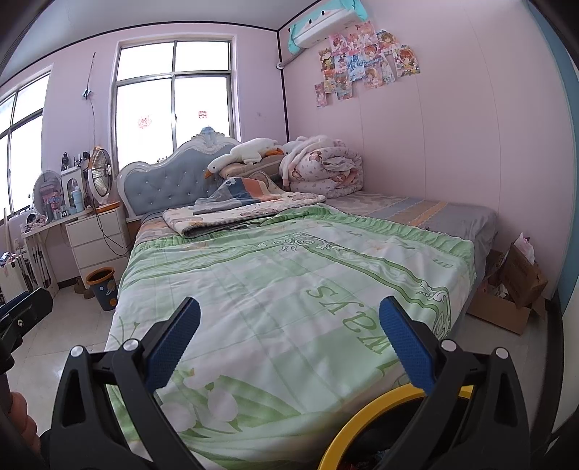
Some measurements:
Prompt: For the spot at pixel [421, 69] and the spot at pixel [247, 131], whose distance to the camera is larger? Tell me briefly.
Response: The farther one is the spot at pixel [247, 131].

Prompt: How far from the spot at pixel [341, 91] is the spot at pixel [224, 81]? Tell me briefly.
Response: 4.9 ft or so.

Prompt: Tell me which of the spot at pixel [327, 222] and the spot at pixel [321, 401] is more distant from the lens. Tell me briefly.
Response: The spot at pixel [327, 222] is farther.

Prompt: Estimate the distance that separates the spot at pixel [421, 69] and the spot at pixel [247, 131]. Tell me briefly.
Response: Approximately 6.5 ft.

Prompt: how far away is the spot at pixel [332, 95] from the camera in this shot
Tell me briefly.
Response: It's about 6.2 ft away.

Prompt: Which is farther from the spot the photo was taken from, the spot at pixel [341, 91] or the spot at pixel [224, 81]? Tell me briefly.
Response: Farther: the spot at pixel [224, 81]

